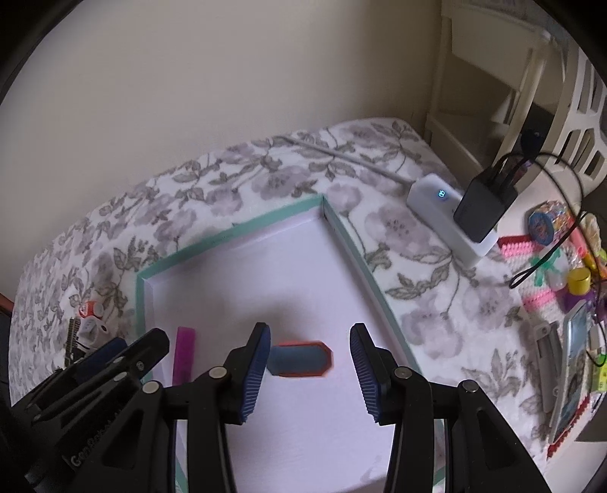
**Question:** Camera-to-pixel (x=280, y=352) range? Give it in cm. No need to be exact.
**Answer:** 13 centimetres

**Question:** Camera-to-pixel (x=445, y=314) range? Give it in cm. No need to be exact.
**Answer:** 19 centimetres

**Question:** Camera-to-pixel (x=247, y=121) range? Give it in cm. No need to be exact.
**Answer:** 33 centimetres

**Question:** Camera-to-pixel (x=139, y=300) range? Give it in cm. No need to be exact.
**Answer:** 20 centimetres

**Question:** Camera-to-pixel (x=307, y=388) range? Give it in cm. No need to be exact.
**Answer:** 18 centimetres

